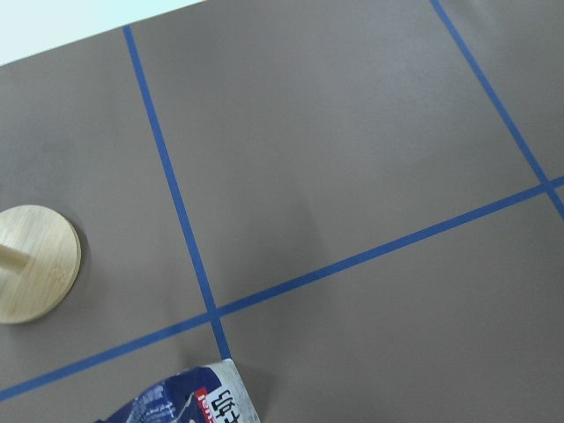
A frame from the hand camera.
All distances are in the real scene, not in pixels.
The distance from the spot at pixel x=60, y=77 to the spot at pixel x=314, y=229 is 38 centimetres.
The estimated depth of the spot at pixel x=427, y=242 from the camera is 44 centimetres.
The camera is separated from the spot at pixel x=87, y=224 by 46 centimetres.
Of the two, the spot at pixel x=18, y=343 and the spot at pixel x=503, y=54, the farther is the spot at pixel x=503, y=54.
